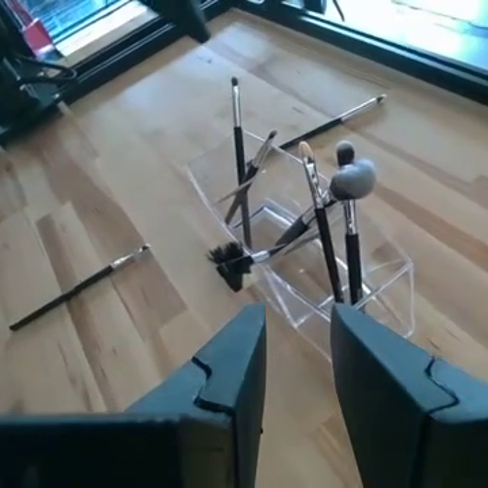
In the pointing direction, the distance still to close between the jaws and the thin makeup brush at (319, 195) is 0.152 metres.
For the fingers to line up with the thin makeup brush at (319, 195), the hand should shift 0.021 metres to the right.
